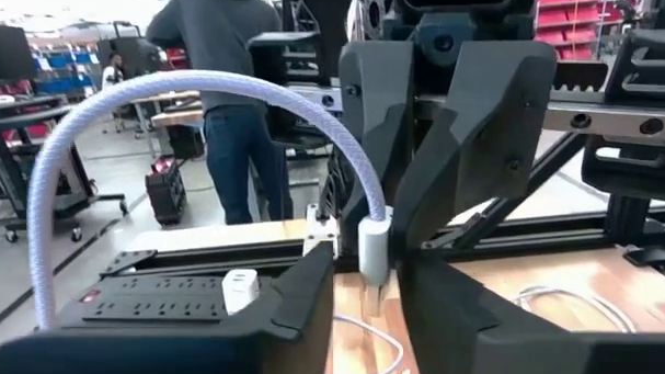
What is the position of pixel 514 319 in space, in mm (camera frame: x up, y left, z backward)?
(-23, -31, -60)

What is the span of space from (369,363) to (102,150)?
5.462 metres

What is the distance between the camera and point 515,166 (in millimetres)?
131

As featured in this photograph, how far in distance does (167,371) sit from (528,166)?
0.131m

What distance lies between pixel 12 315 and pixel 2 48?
1863 millimetres

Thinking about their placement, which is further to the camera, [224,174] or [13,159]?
[13,159]

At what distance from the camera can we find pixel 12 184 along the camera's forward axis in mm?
2694

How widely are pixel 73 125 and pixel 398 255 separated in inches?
3.25

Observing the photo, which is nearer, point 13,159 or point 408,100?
point 408,100

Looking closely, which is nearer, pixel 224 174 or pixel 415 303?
pixel 415 303

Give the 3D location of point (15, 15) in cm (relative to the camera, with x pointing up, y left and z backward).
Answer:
(172.1, 318.8, -361.0)

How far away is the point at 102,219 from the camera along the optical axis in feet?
9.492

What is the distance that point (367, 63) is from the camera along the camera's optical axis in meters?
0.133

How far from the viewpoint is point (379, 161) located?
10.8 cm

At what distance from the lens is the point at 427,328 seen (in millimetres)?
80

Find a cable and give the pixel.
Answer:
(203, 80)

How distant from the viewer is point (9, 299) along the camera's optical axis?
202.4 centimetres

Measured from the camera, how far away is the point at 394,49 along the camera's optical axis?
0.428ft
